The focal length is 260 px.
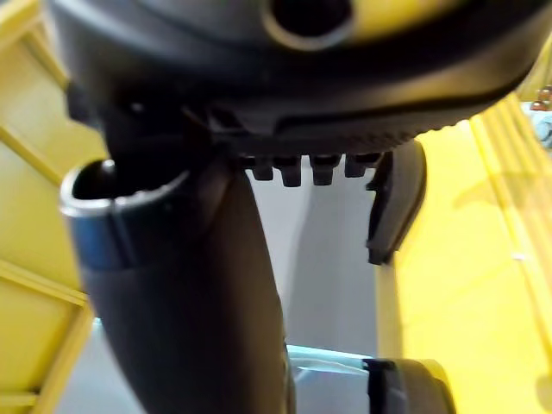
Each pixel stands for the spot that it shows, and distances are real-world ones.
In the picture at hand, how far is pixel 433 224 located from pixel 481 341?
0.433ft

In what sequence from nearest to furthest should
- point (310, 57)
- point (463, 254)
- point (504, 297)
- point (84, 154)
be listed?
point (310, 57), point (504, 297), point (463, 254), point (84, 154)

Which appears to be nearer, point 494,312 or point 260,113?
point 260,113

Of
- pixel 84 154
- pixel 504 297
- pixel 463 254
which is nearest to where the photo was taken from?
pixel 504 297

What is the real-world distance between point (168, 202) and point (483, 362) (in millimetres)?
222

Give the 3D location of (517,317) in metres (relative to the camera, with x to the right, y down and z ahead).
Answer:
(0.129, 0.058, 0.143)

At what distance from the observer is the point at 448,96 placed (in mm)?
62

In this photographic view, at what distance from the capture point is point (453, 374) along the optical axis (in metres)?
0.211

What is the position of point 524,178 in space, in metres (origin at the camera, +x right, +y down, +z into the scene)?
(0.149, -0.021, 0.160)

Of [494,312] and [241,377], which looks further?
[494,312]

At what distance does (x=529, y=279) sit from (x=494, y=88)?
0.129 m

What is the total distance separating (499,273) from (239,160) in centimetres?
18.1

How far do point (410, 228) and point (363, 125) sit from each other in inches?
11.80

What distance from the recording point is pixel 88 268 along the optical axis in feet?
0.159

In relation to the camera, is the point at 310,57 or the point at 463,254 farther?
the point at 463,254

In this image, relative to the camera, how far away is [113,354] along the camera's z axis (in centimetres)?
5.7

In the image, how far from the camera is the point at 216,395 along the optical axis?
0.208 feet

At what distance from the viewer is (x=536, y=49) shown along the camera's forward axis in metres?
0.061

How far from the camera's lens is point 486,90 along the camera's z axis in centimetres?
6.5

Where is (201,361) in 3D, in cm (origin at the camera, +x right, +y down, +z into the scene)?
(-1.8, 3.4, 6.0)

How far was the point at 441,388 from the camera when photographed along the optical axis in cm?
21.4

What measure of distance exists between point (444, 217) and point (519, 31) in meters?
0.233

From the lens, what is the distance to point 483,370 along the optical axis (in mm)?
173
